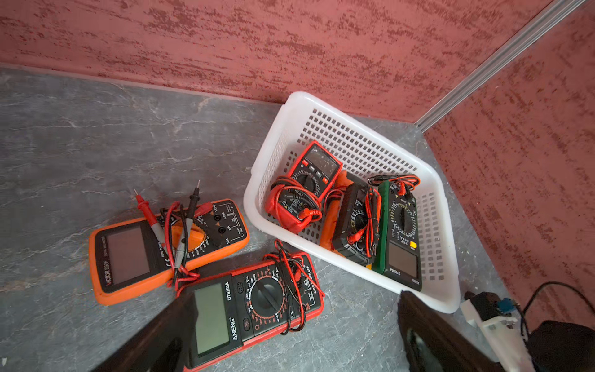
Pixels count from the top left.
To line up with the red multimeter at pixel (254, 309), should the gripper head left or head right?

left

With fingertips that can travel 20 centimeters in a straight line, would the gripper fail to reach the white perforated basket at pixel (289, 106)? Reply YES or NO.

YES

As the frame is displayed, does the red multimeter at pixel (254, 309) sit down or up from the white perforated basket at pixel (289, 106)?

down

